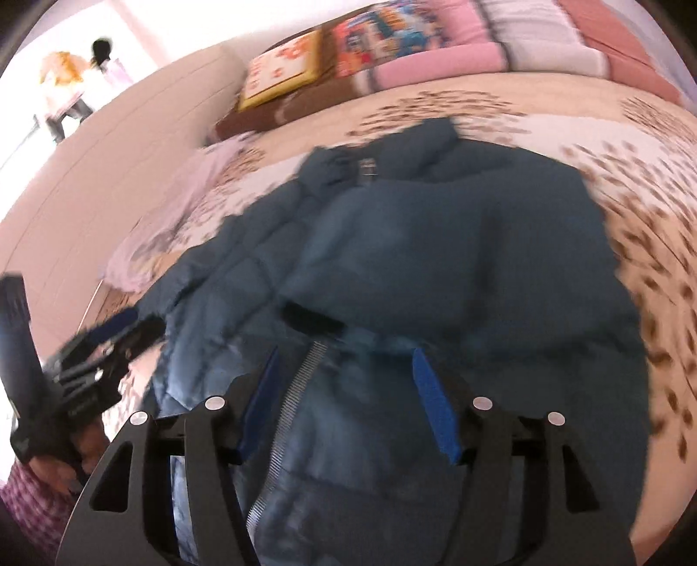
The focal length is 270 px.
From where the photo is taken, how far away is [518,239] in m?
0.17

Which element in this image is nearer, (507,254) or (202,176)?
(507,254)

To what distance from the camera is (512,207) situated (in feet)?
0.63

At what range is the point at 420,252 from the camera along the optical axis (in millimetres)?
199

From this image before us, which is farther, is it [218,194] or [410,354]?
[218,194]

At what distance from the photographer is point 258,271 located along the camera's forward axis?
12.11 inches

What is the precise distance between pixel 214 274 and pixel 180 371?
0.15 m

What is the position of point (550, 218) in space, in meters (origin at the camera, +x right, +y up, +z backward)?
(0.163, 0.053, -0.164)

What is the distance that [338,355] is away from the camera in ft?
0.70

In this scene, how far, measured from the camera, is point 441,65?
1.689ft

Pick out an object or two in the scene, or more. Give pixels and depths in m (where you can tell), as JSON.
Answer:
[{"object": "long cream panel", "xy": [108, 164]}, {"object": "pale lilac cloth", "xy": [182, 217], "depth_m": 0.668}, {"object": "bed", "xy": [566, 113]}]

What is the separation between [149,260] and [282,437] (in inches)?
26.24

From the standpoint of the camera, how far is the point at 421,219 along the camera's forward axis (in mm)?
214

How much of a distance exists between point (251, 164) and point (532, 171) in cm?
73.8

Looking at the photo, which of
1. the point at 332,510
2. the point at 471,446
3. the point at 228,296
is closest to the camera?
the point at 471,446

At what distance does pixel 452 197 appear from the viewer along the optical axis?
0.22 metres

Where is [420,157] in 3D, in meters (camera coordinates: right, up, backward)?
(0.095, 0.161, -0.305)

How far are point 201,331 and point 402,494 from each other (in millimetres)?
269
